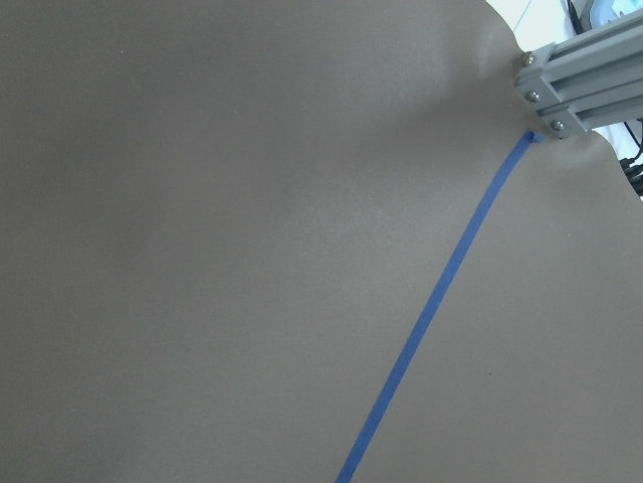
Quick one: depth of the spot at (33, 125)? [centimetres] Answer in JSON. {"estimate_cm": 21.8}
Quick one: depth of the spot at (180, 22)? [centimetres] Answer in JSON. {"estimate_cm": 24.6}
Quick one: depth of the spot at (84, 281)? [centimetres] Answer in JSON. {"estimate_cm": 22.7}
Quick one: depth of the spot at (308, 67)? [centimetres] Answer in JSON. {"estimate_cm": 27.8}
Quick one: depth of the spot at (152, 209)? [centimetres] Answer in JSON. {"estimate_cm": 24.0}
